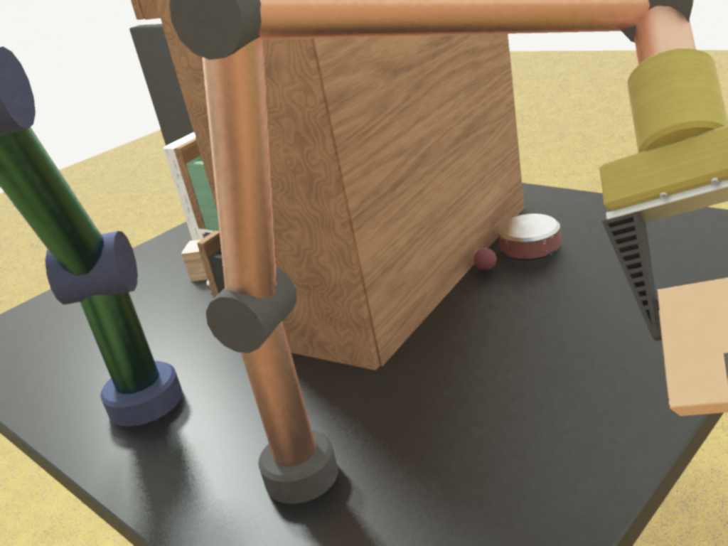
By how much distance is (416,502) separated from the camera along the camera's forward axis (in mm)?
674

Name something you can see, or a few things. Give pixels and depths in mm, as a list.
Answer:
- ball (485, 259): 1016 mm

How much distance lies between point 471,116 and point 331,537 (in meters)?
0.586

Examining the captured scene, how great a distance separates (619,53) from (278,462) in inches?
210.13

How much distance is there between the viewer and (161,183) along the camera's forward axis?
462.5 cm

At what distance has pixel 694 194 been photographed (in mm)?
515

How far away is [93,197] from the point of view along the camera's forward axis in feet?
15.124

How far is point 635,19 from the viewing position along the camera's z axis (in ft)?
1.900

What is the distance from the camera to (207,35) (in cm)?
49.3

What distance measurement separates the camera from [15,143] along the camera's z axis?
0.641m

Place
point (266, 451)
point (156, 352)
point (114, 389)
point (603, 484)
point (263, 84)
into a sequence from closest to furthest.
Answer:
point (263, 84)
point (603, 484)
point (266, 451)
point (114, 389)
point (156, 352)

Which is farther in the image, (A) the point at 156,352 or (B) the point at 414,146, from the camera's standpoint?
(A) the point at 156,352

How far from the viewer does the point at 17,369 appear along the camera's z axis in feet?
3.374

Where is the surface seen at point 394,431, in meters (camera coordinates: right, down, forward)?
(0.032, 0.162, 0.766)

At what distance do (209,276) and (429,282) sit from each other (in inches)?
11.48

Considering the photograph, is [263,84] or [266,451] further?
[266,451]

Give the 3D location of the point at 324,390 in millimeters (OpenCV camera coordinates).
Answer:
(-45, 134, 852)

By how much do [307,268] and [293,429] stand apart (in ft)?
0.737
